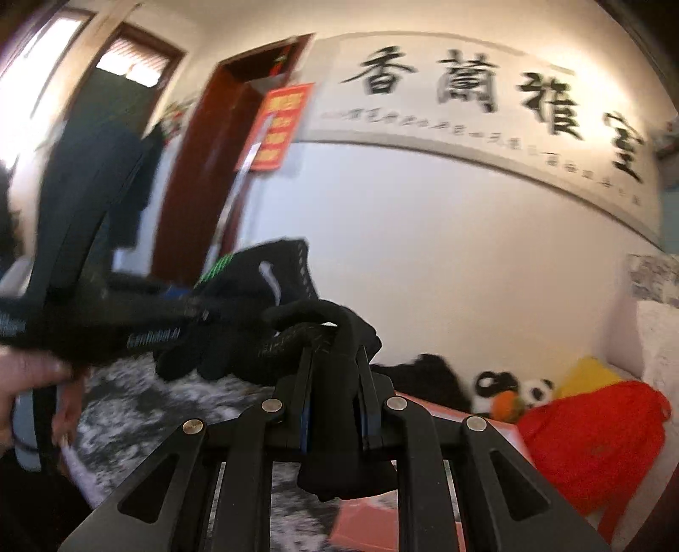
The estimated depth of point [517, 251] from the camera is 73.1 centimetres.
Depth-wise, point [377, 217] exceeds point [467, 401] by 19.9 centimetres.
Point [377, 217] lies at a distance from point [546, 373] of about 87.7 centimetres.
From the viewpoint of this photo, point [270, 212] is 112.3 centimetres away.
